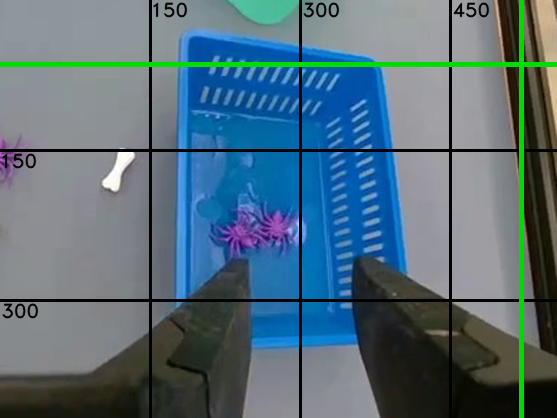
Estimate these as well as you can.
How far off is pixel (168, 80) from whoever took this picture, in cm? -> It's roughly 27.8 centimeters from the lens.
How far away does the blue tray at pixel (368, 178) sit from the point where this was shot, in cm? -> Estimated at 26.1 centimeters.
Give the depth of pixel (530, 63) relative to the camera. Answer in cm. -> Estimated at 37.2 centimeters.
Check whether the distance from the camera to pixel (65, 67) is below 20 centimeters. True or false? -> false
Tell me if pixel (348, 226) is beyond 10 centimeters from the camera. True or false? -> true
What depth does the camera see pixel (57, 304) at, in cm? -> Pixel (57, 304) sits about 22.5 centimeters away.
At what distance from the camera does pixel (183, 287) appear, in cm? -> Depth: 19.4 centimeters.
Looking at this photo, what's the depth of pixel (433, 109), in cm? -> 34.5 centimeters.
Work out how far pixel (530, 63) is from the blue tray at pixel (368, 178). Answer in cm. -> 20.8 centimeters or so.
